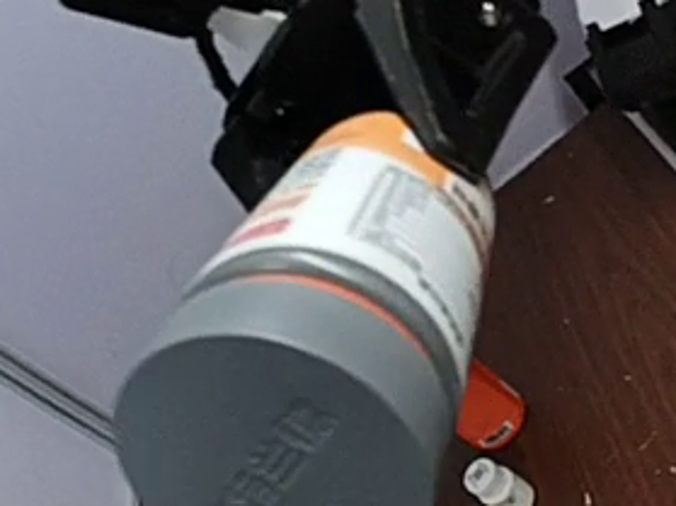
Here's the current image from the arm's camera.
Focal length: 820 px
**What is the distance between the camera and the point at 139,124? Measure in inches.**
It's roughly 31.6 in from the lens.

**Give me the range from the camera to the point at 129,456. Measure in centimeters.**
Somewhere near 12.3 cm.

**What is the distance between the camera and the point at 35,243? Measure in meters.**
Roughly 0.871 m.

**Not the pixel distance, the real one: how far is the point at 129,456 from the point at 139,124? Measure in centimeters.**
That's roughly 71.8 cm.

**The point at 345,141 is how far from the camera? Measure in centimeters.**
17.7 cm.

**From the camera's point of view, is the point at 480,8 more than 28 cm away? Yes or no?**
No

